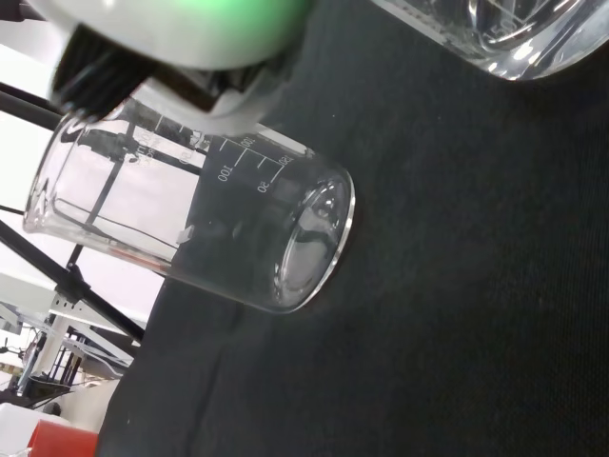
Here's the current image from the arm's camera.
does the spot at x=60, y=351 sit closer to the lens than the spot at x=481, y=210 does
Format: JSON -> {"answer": false}
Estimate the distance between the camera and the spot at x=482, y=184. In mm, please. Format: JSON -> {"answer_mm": 146}
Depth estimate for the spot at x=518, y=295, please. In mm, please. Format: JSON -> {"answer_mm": 120}
